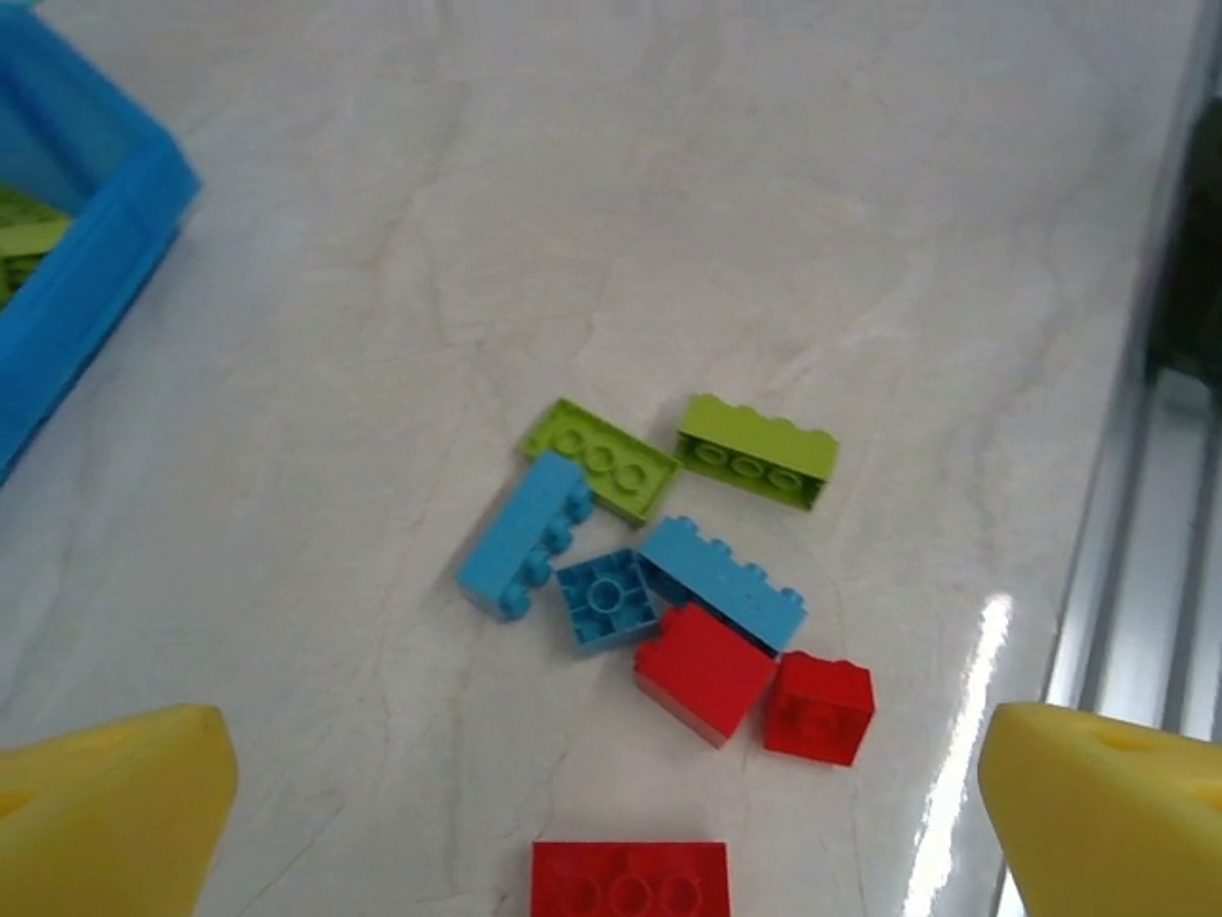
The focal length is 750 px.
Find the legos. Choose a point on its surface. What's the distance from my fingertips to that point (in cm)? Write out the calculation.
Where the fingertips would meet: pixel (606, 745), depth: about 9.3 cm
Legos: pixel (724, 579), depth: about 27.7 cm
Forward = object depth - fingertip depth = 27.7 - 9.3 = 18.4 cm
Right of the fingertips: about 4.5 cm
Down from the fingertips: about 0.9 cm
Total distance = sqrt(forward^2 + right^2 + down^2) = sqrt(18.4^2 + 4.5^2 + 0.9^2) = 19.0 cm
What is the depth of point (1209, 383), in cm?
34.8
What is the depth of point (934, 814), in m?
0.27
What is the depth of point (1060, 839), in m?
0.08
